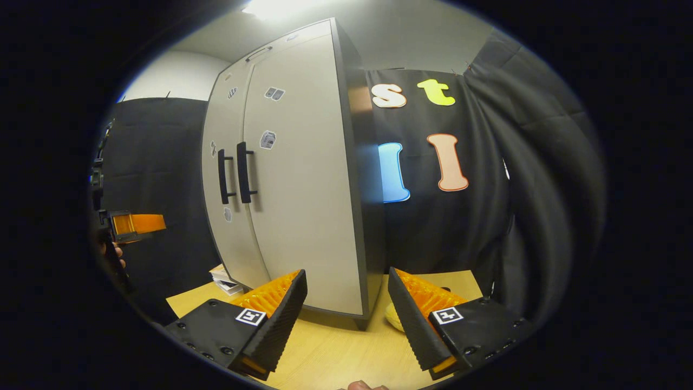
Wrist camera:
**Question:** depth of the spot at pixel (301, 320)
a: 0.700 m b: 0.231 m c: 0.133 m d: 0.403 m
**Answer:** d

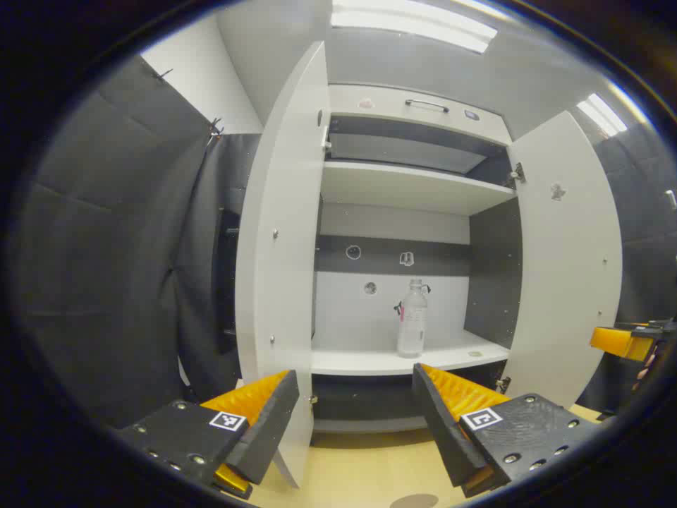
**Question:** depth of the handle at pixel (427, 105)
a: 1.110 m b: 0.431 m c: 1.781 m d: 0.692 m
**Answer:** b

